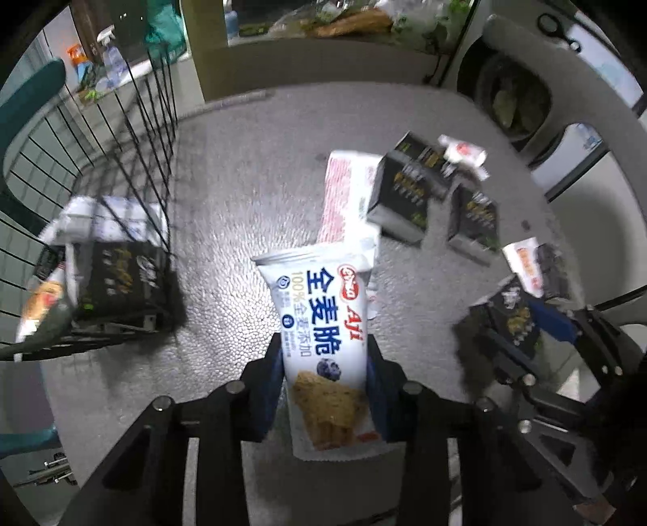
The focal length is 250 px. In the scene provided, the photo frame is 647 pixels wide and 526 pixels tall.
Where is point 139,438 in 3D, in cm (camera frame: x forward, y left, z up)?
(4.7, 5.5, -5.0)

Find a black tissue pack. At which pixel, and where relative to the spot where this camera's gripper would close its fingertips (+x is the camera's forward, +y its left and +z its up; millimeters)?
(121,279), offset (-25, 111, 32)

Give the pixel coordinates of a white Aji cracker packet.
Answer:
[323,336]

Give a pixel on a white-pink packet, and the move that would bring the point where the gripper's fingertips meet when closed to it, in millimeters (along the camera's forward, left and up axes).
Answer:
[347, 194], offset (52, -20, 95)

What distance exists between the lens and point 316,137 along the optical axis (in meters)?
0.213

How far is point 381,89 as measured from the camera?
0.837 feet

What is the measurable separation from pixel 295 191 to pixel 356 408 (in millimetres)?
161

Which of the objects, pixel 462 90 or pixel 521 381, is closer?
pixel 521 381

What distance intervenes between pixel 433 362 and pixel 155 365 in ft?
0.654

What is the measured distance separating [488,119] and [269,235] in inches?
14.96

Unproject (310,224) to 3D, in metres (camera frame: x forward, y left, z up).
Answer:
(0.182, 0.008, 0.036)

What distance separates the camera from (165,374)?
14.0cm

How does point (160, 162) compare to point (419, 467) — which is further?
point (160, 162)

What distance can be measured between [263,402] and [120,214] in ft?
0.555

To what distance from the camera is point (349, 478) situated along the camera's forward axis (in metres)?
0.126

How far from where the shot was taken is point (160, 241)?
0.158 metres

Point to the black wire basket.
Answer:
(121, 194)

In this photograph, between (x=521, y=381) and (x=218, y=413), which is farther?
(x=521, y=381)

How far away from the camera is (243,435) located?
6.1cm

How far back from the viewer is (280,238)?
17.7cm

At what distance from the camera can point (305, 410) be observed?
0.091 metres
